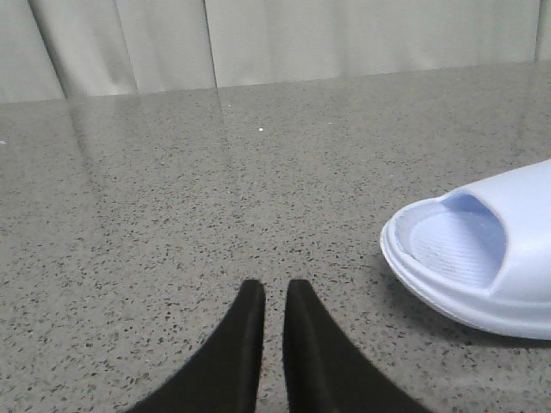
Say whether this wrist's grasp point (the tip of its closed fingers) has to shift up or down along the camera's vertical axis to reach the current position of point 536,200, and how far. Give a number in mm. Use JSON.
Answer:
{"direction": "up", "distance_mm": 28}

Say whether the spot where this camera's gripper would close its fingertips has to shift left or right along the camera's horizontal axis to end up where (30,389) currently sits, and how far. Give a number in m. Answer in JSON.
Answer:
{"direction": "left", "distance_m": 0.107}

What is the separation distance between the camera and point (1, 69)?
633 mm

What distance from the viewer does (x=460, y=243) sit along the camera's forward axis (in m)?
0.22

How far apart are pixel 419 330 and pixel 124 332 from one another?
141mm

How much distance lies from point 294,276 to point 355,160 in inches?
6.11

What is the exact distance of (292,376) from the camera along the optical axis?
95 millimetres

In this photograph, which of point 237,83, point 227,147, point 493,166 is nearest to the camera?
point 493,166

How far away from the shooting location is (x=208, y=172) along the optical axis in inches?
14.56

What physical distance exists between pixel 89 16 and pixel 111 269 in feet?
1.53

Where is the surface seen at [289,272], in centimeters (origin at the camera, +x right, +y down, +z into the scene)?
(0.8, 4.7, 23.8)

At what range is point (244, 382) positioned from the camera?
68 millimetres

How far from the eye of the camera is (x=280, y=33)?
0.57 m

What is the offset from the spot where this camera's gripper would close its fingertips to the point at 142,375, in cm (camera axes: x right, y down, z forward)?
(-5.8, 4.8, 7.1)

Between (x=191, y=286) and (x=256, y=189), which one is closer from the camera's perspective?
(x=191, y=286)

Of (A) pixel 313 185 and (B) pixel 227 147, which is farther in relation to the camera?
(B) pixel 227 147

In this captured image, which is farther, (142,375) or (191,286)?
(191,286)

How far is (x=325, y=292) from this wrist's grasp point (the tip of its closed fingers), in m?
0.11

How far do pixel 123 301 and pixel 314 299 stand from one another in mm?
164

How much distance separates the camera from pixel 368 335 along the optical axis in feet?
0.64

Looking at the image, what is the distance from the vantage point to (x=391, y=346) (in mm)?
187

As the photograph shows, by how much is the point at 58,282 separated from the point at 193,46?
42.3cm

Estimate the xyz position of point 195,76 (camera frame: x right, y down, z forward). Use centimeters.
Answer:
(-11.7, -16.3, 61.3)

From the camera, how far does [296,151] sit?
1.276 feet

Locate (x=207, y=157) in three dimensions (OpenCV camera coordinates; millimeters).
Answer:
(-65, -31, 401)

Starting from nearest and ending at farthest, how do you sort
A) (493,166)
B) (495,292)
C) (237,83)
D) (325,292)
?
(495,292), (325,292), (493,166), (237,83)

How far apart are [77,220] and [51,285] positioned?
7.6 cm
